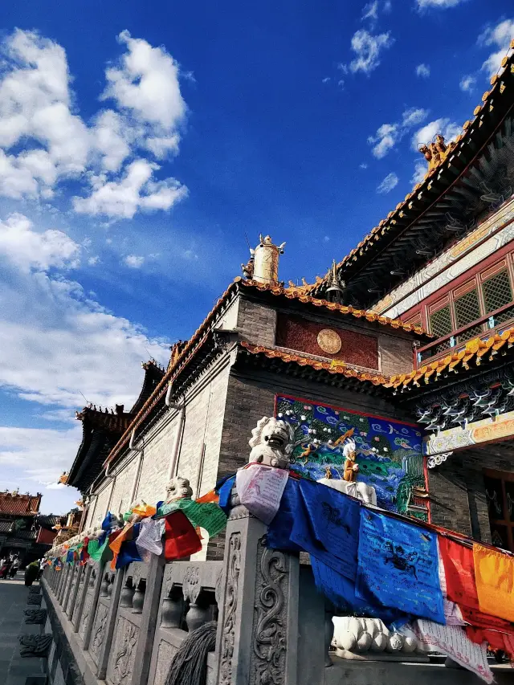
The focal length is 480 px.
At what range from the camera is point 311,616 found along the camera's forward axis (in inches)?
118

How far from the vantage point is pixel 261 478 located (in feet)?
10.1

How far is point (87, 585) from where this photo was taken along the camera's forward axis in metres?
7.77

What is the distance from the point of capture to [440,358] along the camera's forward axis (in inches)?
393

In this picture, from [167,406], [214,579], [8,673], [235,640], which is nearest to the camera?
[235,640]

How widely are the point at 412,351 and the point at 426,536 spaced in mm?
7738

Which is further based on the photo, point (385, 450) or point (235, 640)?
point (385, 450)

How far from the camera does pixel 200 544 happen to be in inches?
187

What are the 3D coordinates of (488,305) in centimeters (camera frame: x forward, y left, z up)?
(977, -469, 75)

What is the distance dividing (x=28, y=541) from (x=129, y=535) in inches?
2091

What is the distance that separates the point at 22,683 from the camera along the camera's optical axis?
7703mm

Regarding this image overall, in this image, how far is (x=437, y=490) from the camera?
364 inches

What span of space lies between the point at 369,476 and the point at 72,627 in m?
5.62

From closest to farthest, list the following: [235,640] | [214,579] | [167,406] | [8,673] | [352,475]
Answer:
[235,640] → [214,579] → [352,475] → [8,673] → [167,406]

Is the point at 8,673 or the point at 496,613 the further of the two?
the point at 8,673

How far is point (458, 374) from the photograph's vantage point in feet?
27.0

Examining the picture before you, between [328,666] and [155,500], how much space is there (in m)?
10.2

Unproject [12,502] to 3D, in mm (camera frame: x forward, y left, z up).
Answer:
(52562, 26631, -17404)

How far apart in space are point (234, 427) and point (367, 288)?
7.17 meters

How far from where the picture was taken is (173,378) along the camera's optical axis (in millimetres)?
11469

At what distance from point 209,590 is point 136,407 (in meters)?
22.1

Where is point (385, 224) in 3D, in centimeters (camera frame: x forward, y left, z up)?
(1167, -310, 285)

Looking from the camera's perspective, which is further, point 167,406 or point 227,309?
point 167,406
